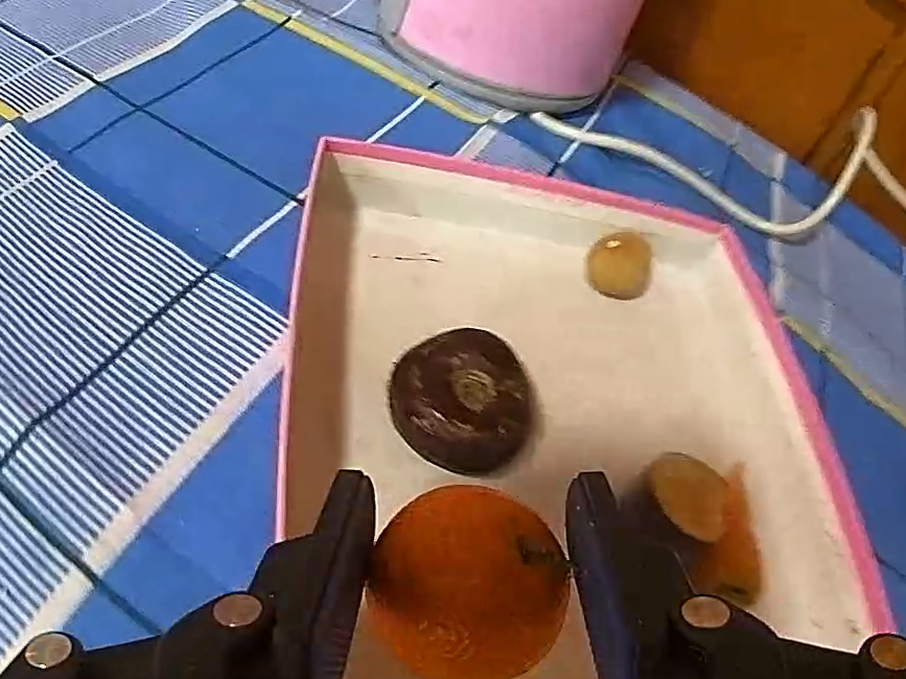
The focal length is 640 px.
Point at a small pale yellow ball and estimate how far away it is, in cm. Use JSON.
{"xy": [620, 265], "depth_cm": 25.4}
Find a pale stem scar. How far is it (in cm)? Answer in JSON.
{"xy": [472, 392], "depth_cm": 18.2}
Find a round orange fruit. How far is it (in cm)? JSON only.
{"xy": [470, 584], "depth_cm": 9.8}
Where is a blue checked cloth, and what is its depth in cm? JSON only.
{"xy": [3, 218], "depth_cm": 19.5}
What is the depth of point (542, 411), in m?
0.216
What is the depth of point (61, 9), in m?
0.293
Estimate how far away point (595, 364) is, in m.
0.238
